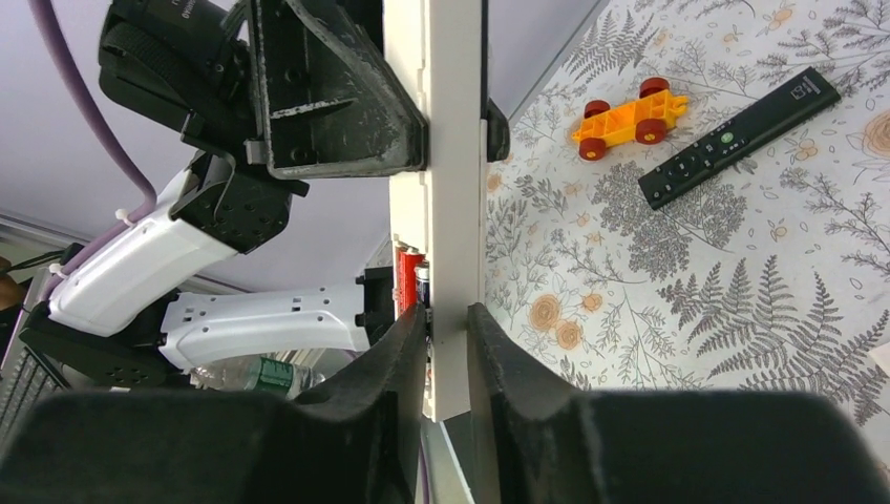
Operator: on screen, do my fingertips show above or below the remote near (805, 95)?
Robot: Below
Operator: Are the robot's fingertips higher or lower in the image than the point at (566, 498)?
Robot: Higher
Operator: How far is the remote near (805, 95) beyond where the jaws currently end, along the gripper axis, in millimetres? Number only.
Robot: 232
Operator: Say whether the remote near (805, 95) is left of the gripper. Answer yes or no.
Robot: No
